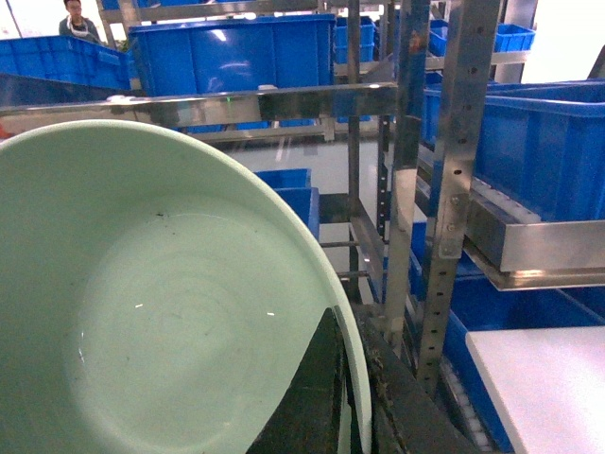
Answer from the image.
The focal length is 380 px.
Prompt: Please estimate how far the green bowl near (162, 313) lies from pixel (503, 171). I need it in millimeters. Reply in plain English.
Response: The vector from the green bowl near (162, 313) to pixel (503, 171) has a length of 770mm.

